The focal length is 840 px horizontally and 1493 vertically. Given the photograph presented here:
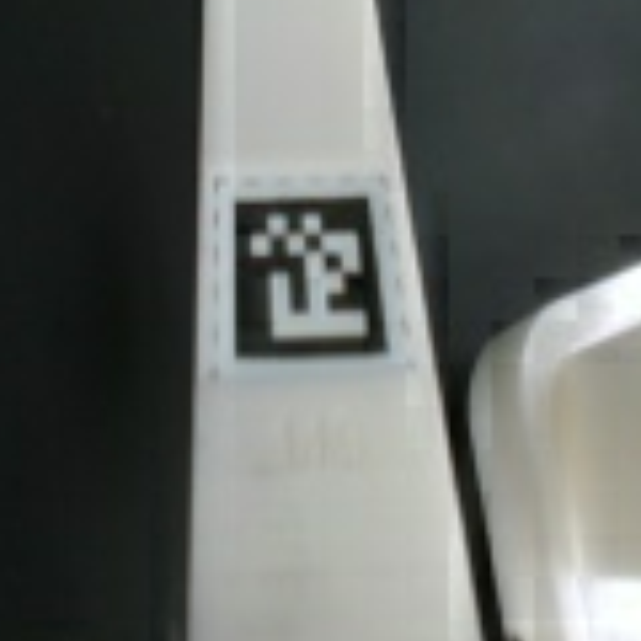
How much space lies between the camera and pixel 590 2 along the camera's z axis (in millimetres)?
259

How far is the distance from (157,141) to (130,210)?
13 mm

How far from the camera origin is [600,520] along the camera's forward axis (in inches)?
8.24

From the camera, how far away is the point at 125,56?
225mm

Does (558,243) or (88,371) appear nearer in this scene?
(88,371)

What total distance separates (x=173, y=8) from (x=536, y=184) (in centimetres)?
10.9

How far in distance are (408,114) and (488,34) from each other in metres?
0.03

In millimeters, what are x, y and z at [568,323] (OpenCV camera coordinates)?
(66, 0, 229)

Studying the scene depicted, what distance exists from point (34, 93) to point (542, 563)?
14.7cm

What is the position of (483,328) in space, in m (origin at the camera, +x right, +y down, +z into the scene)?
(0.046, 0.001, 0.242)

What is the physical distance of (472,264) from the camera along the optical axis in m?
0.24

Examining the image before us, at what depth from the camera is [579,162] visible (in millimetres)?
253

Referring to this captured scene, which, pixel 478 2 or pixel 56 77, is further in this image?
pixel 478 2

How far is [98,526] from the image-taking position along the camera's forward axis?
214 millimetres

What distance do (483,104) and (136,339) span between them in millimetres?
107

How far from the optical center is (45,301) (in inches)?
8.48

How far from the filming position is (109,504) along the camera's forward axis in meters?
0.21

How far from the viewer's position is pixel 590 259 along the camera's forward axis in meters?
0.25

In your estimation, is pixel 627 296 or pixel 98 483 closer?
pixel 98 483

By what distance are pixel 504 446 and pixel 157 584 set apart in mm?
91

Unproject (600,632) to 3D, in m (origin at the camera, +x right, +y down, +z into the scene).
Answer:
(0.076, 0.048, 0.236)
